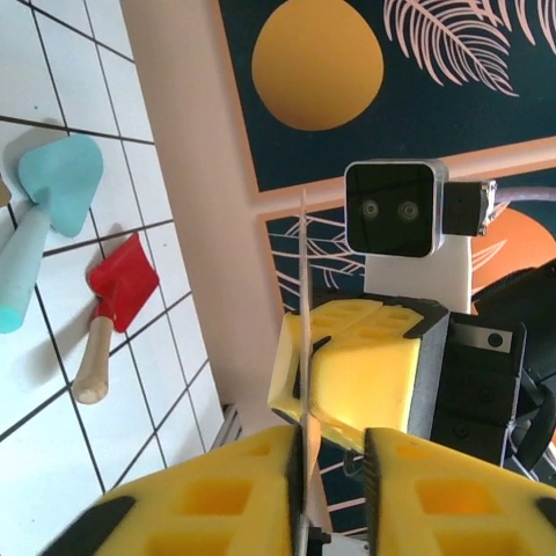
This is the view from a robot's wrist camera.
1. Pulling the red shovel toward the side edge of the photo it's closest to: right or left?
left
2. Is a small leftward camera yaw a good way to centre the red shovel?
yes
